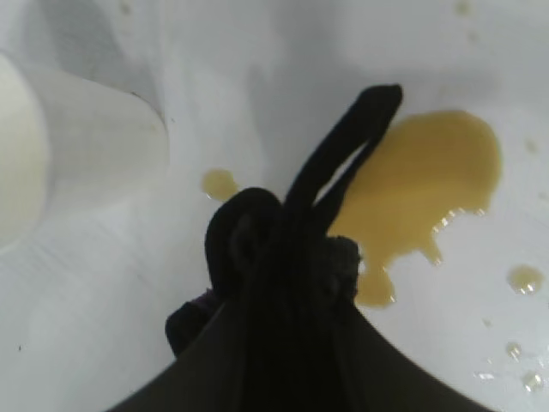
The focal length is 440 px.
Operator: At what distance from the camera does the spot at x=132, y=16 appear? Report lengths in meters. Answer in JSON.
Robot: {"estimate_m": 0.211}
Operator: Compared to the spot at x=462, y=120, how much farther from the lens is the spot at x=112, y=279? Report lengths in meters. Answer in JSON.
Robot: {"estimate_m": 0.061}
Operator: Give the depth of the spot at x=449, y=336 relative to the camera. Report lengths in meters. Answer in JSON.
Robot: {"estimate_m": 0.181}
Operator: How long would a straight line from the spot at x=462, y=120 to the spot at x=112, y=279 be? Report lengths in meters. Answer in JSON.
Robot: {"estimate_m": 0.184}
Operator: How much distance separates the camera from the spot at x=158, y=93? Report lengths in meters. Answer in JSON.
Robot: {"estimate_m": 0.211}
Operator: Which is the closer of the two, the spot at x=377, y=309 or the spot at x=135, y=265? Answer in JSON.
Robot: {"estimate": "spot at x=377, y=309"}
Operator: Give an estimate of the distance between the spot at x=132, y=16 and the spot at x=449, y=336. Report lengths in meters. Answer in JSON.
Robot: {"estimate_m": 0.201}
